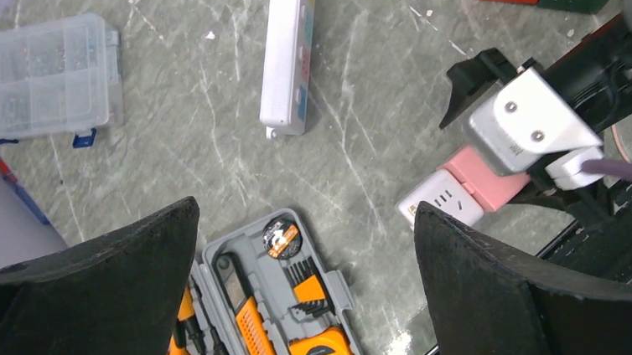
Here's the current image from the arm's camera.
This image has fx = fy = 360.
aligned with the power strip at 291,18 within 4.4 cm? No
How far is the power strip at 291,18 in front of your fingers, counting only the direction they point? 24.2 cm
